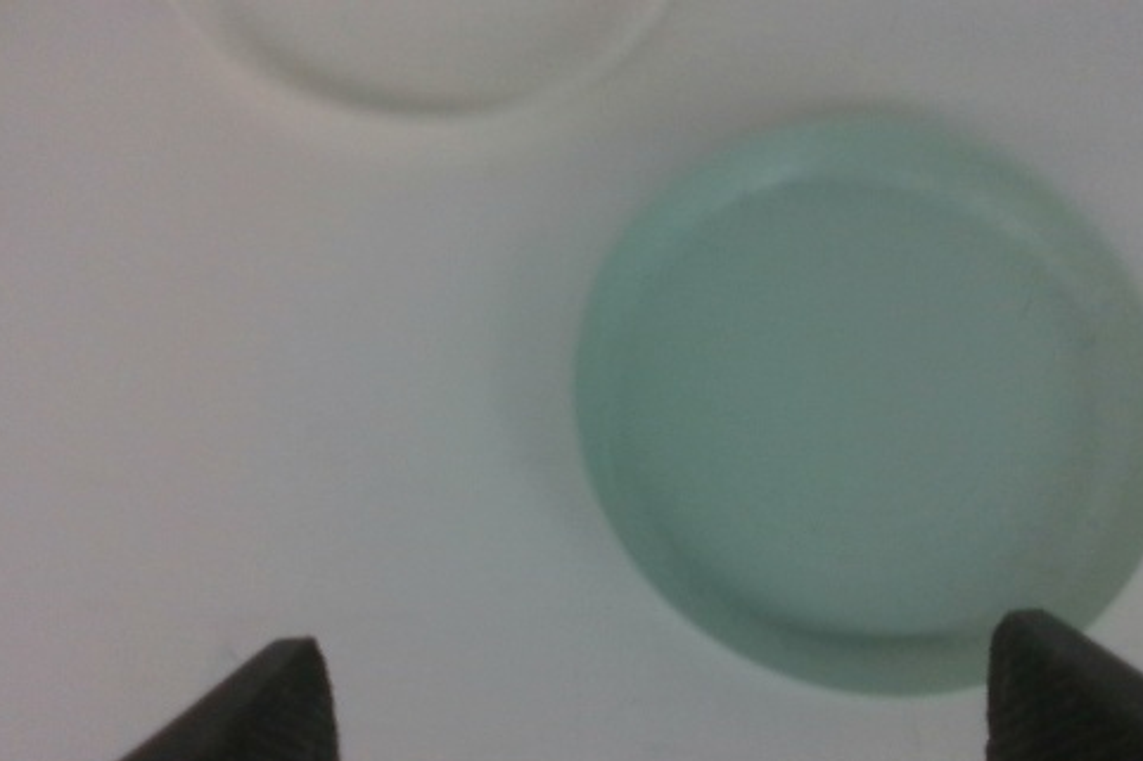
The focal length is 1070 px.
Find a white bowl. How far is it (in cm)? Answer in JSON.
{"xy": [435, 48], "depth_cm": 37.5}
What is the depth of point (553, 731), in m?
0.32
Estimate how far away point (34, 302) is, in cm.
34.2
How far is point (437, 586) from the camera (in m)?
0.33
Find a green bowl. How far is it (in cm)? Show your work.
Position in the image: (878, 427)
Endpoints: (619, 540), (1126, 270)
Apparent size = sqrt((1126 - 619)^2 + (540 - 270)^2) = 574 px
True size: about 19.7 cm
Distance from the camera = focal length * true size / apparent size = 1070 * 19.7 / 574 = 36.7 cm
